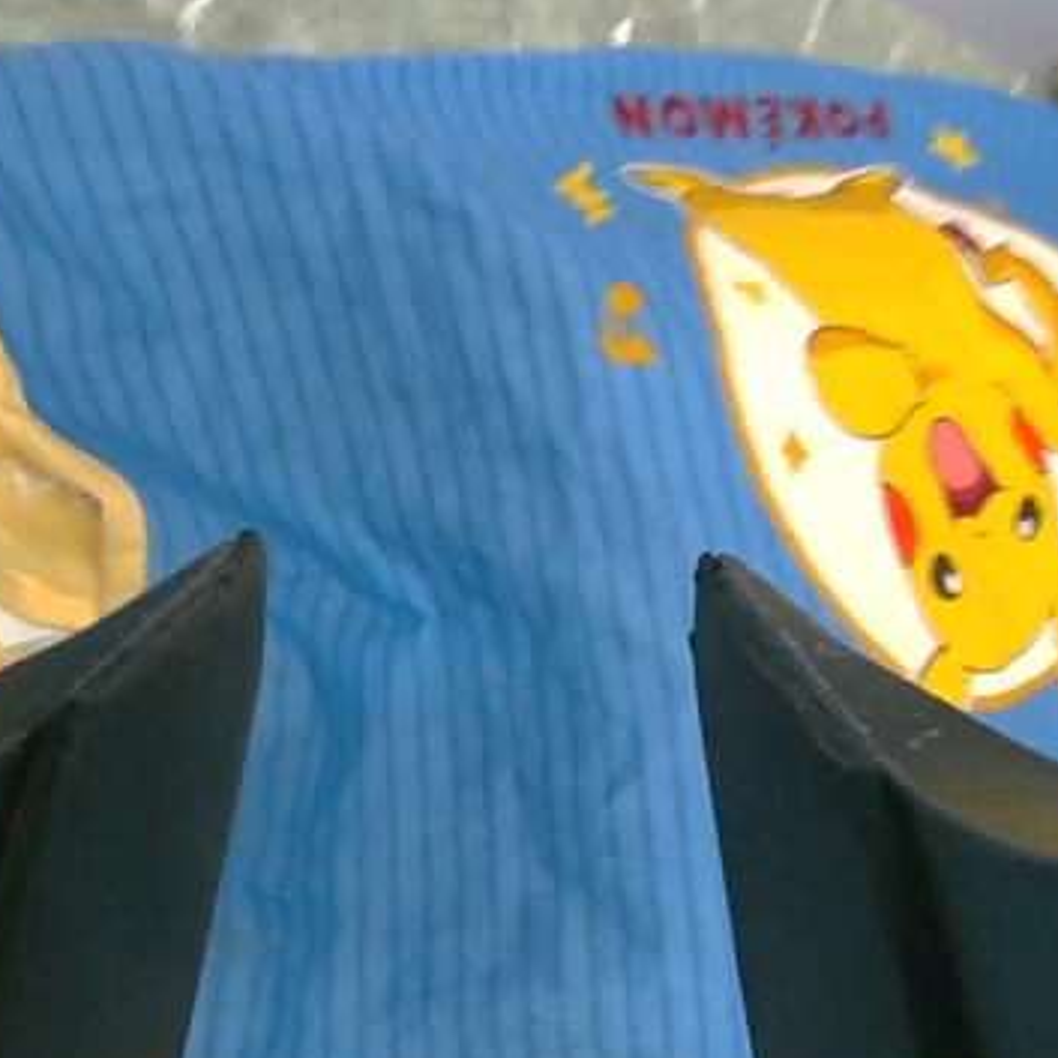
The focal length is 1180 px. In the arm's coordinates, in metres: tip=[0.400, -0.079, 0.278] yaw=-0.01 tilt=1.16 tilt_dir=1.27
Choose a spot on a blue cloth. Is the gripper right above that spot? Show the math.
Blue cloth: pixel (442, 337)
Going straight down, the gripper lands at: (58, 615)
Error right in the image ≈ 0.100 m
Error up in the image ≈ 0.091 m
Image right, in the arm's axes = (cos(yaw), sin(yaw)) = (cos(-0.01), sin(-0.01)) = (1.000, -0.010)
Image up, in the arm's axes = (-sin(yaw), cos(yaw)) = (0.010, 1.000)
Move = error right × image right + error up × image up = 0.100 × (1.000, -0.010) + 0.091 × (0.010, 1.000) = (0.101, 0.090) m
Target = tip + move = (0.400, -0.079) + (0.101, 0.090) = (0.501, 0.011) m
Length of the move = √(0.101² + 0.090²) = 0.135 m
Lined up (within 0.02 m)? 0.135 ≥ 0.02, so no
